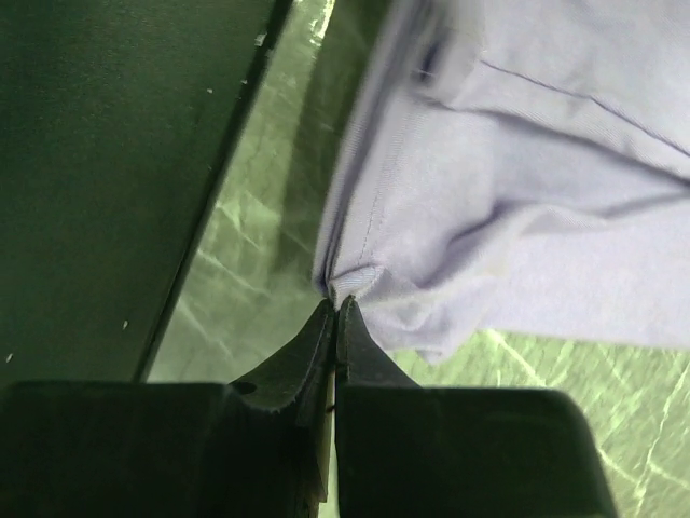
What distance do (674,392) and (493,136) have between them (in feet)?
0.911

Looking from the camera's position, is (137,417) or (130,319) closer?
(137,417)

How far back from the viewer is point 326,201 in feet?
0.499

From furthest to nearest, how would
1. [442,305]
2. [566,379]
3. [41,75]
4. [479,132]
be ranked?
[566,379] → [442,305] → [479,132] → [41,75]

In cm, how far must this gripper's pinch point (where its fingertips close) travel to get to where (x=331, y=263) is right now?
1.7

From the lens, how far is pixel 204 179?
0.441 feet

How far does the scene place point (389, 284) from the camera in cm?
16.9

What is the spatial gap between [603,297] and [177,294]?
0.206 m

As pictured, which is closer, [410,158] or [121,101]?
[121,101]

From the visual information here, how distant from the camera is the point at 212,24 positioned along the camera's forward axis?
0.116 metres

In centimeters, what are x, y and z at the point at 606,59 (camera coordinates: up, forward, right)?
(7.4, 15.8, 9.5)

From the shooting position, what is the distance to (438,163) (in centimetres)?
15.8

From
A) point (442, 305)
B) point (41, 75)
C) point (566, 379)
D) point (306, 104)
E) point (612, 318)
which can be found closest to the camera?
point (41, 75)

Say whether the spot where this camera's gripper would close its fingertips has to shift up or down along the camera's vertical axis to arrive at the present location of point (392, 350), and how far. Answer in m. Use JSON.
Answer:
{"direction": "down", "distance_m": 0.022}

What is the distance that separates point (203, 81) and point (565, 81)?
0.127 m

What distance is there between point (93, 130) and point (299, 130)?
0.059 meters

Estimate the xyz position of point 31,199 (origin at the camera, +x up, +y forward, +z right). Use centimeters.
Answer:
(1.6, 12.0, -9.2)

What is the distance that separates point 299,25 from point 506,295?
144 millimetres

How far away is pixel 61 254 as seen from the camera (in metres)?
0.129

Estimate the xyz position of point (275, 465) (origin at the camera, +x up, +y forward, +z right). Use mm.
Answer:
(-27, 55, -10)

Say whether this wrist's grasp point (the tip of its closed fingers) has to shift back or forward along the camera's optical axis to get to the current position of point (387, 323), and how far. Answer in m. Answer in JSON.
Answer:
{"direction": "forward", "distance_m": 0.026}

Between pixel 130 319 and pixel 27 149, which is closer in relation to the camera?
pixel 27 149

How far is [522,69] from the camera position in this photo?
15.0 cm

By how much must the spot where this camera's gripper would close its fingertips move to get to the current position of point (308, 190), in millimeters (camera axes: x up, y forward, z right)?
(42, -1, -10)

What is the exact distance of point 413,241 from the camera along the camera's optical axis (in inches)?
6.61

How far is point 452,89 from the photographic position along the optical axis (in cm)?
14.2

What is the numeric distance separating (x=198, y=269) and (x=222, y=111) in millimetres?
54
